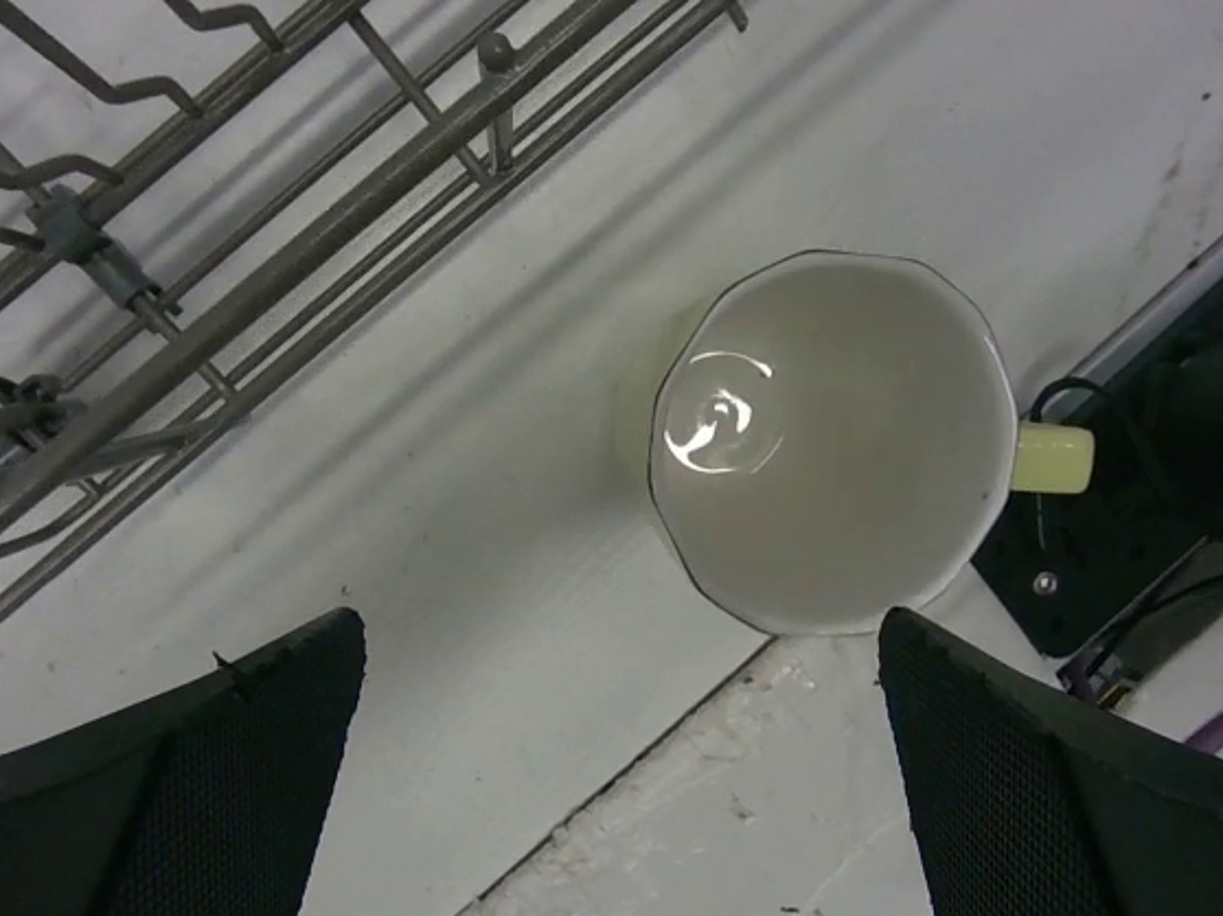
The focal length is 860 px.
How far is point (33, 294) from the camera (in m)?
0.246
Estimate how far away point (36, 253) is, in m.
0.234
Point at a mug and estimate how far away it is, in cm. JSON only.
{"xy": [860, 524], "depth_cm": 21.3}
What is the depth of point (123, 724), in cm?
9.7
